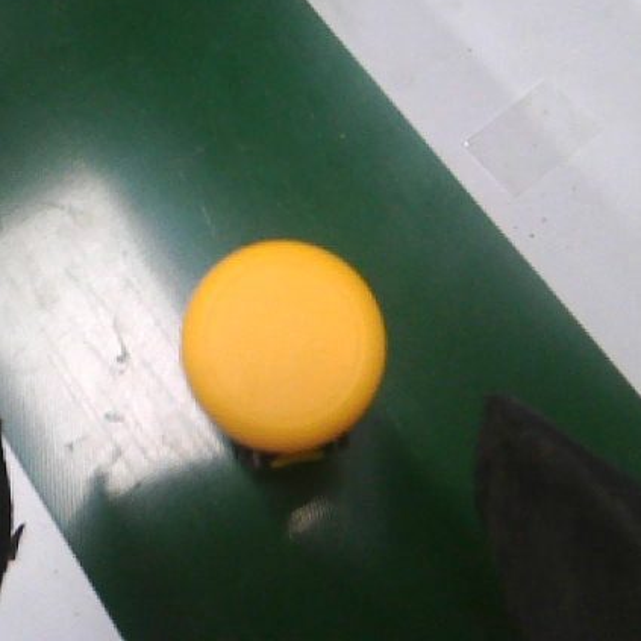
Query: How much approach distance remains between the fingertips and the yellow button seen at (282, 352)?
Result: 2.1cm
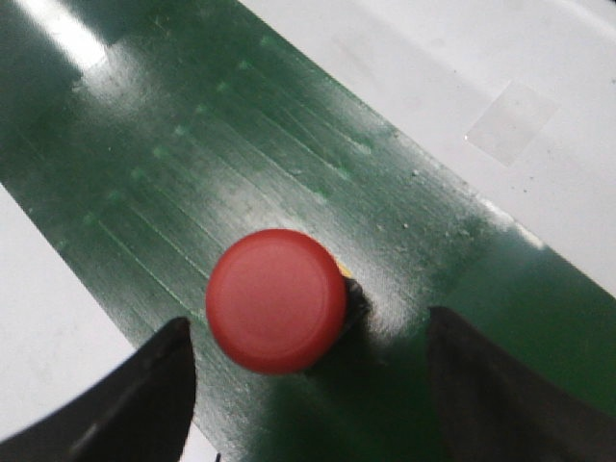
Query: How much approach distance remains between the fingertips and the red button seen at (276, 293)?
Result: 1.8cm
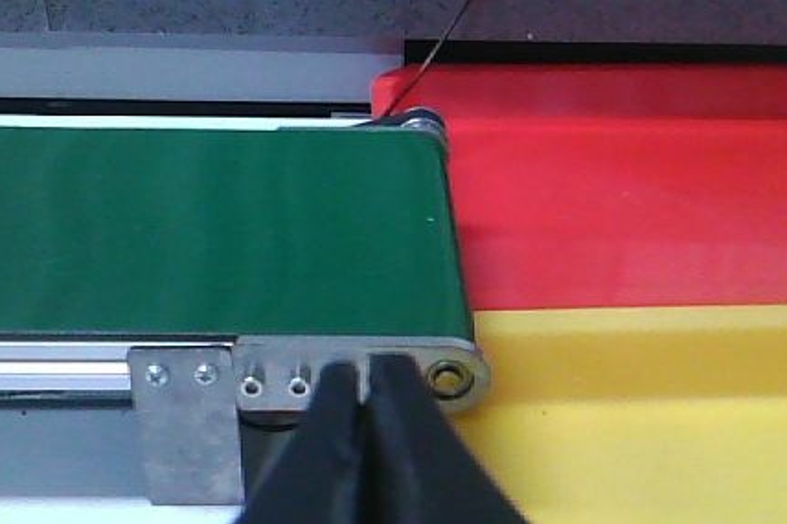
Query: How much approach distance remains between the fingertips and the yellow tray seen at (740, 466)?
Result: 17.7cm
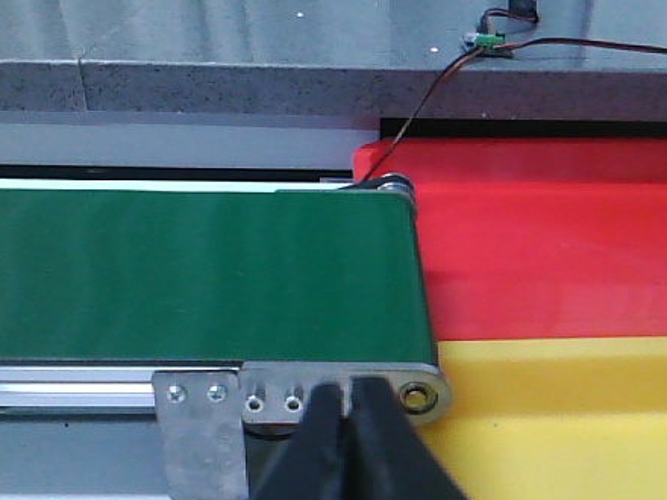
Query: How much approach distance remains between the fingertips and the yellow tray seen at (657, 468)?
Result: 17.7cm
